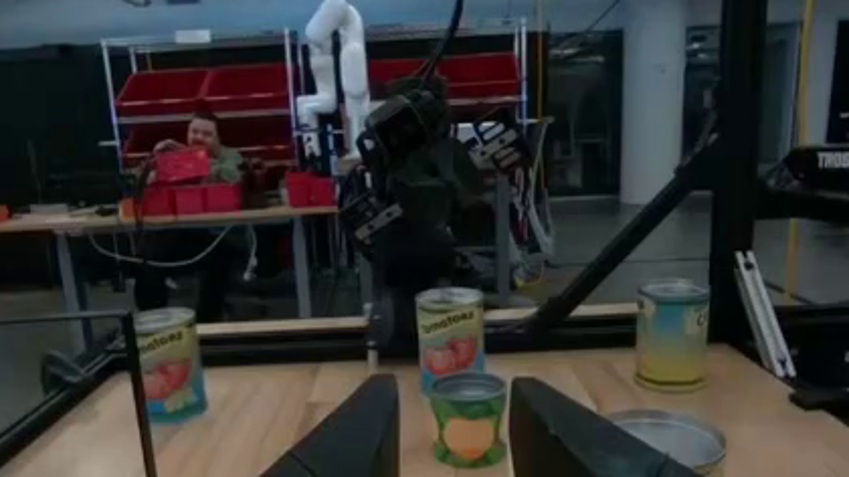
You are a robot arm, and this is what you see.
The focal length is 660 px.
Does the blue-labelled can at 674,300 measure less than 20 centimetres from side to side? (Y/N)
Y.

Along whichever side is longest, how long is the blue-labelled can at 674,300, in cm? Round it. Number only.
11

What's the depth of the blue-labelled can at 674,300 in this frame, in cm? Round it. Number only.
63

